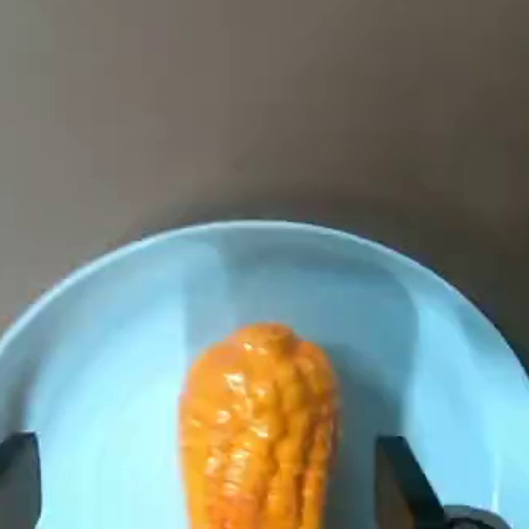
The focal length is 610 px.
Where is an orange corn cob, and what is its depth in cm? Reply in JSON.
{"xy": [258, 435], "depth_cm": 15.4}
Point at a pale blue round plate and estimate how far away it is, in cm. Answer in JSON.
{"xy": [93, 372], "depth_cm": 19.1}
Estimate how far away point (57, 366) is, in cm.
19.0
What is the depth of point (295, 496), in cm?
15.8
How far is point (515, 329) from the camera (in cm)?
19.6
